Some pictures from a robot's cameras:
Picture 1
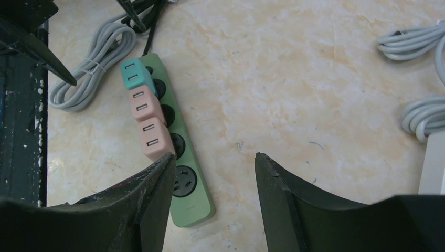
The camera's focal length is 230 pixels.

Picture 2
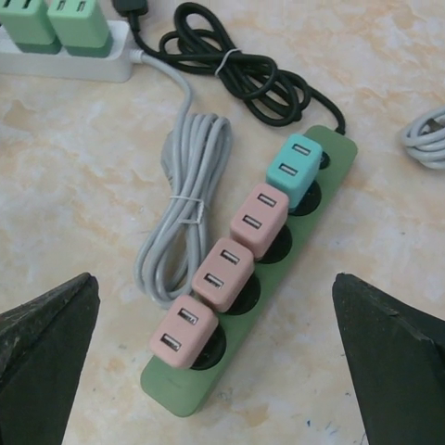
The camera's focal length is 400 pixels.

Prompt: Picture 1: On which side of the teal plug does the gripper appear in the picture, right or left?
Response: Right.

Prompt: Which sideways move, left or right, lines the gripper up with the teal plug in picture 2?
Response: Right.

